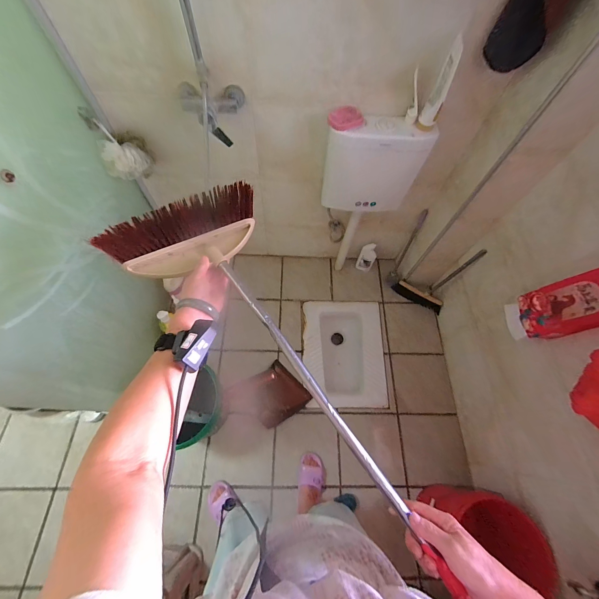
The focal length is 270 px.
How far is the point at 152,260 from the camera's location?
500 mm

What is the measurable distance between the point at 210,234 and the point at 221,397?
101.6 centimetres

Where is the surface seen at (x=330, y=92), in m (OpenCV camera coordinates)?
(0.103, -0.679, 0.881)

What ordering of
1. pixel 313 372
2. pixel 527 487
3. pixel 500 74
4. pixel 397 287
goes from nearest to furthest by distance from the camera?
1. pixel 500 74
2. pixel 527 487
3. pixel 313 372
4. pixel 397 287

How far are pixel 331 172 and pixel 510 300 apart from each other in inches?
33.52

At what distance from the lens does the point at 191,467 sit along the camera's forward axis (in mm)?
1202

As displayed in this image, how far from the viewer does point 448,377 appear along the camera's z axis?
142.0 cm

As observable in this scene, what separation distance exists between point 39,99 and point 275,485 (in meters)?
1.55

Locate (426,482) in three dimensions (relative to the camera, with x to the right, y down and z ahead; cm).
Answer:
(61.7, 88.9, 130.8)

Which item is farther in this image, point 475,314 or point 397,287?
point 397,287

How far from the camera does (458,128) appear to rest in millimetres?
1031

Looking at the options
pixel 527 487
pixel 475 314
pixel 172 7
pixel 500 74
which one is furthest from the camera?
pixel 475 314

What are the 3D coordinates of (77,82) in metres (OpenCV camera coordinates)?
(-0.680, -0.667, 0.826)

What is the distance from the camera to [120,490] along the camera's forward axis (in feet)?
0.81

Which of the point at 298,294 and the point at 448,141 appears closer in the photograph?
the point at 448,141

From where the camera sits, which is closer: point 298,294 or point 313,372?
point 313,372

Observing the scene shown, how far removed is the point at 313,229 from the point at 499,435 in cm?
125.2

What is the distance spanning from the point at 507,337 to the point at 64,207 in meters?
1.57

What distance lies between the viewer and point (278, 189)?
48.07 inches

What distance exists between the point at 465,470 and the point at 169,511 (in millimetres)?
1337

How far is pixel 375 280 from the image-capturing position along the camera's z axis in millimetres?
1636

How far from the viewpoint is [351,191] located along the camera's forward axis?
110.1cm

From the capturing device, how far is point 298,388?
1354 mm
